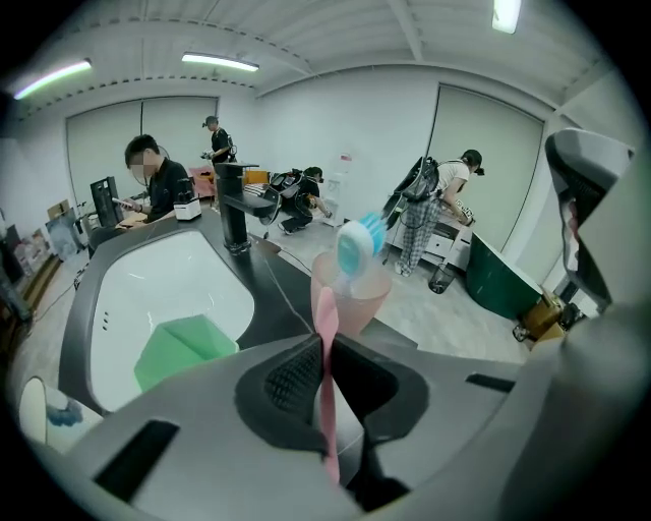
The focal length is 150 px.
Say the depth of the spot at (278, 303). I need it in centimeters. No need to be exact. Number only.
22
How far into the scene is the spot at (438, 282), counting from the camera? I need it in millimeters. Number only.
1467
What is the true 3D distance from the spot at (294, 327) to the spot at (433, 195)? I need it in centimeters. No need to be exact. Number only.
152
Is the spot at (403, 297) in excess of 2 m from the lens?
No.
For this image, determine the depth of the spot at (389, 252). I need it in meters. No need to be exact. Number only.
2.01
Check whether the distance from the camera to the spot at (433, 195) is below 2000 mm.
Yes.
